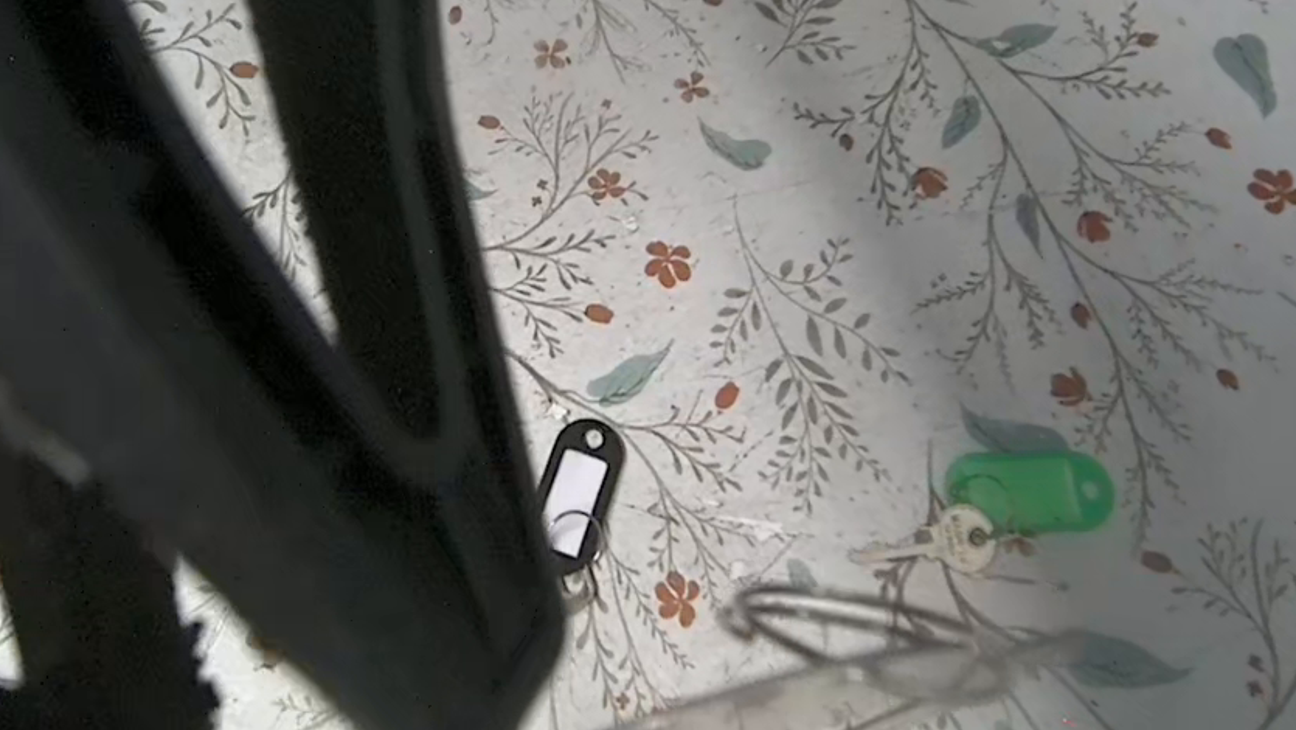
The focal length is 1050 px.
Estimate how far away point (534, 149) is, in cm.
38.0
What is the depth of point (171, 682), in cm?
7.3
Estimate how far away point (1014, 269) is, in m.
0.34
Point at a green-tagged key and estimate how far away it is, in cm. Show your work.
Pixel: (1043, 491)
Edge pixels: (947, 496), (1115, 489)
Apparent size = √((1115 - 947)² + (496 - 489)²) = 168 px
Actual size ≈ 5.0 cm
Depth = focal length · actual size / apparent size = 1050 · 5.0 / 168 = 31.2 cm
